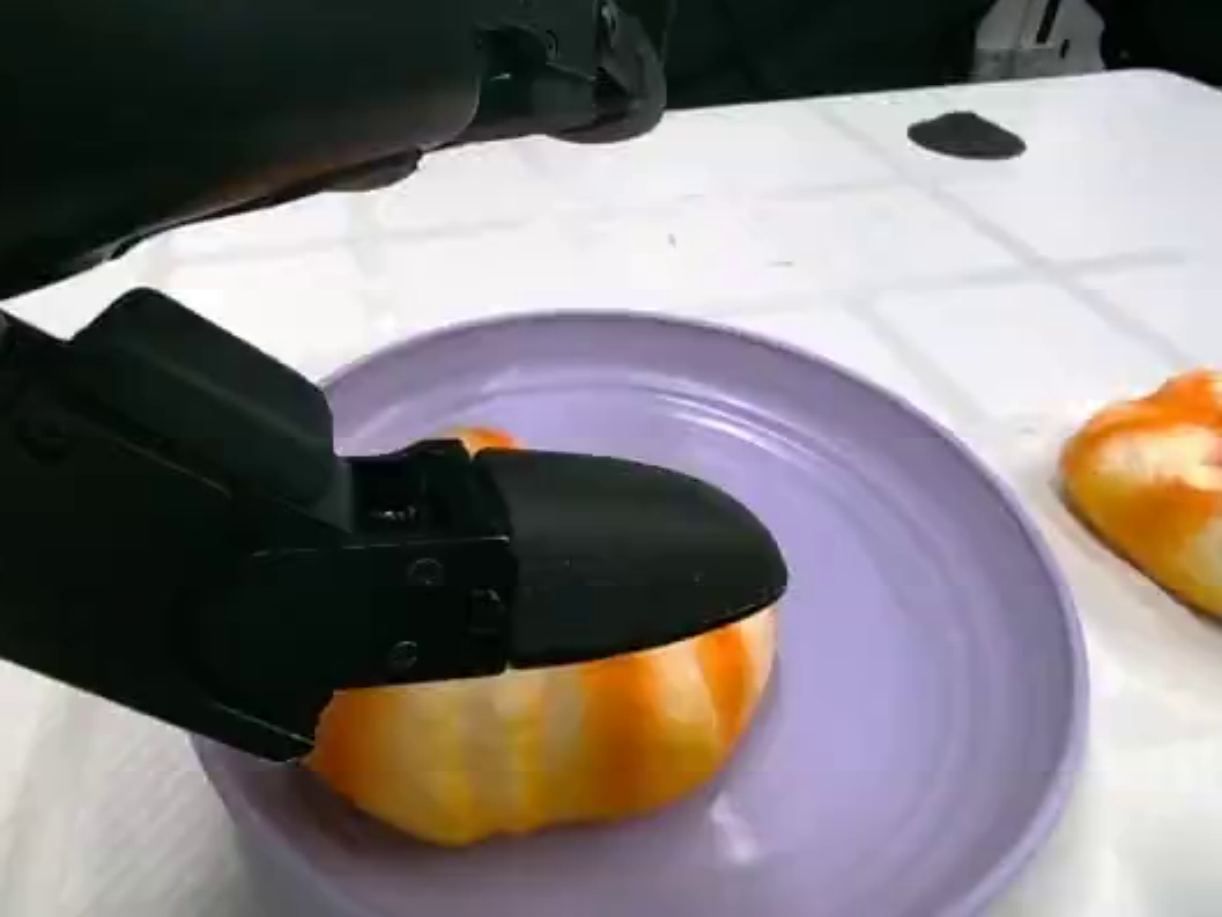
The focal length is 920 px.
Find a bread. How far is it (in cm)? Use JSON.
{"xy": [540, 746], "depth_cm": 16.7}
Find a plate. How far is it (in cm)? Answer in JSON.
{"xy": [922, 575], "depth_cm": 23.3}
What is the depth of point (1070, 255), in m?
0.39
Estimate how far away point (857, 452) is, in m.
0.27
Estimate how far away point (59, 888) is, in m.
0.18
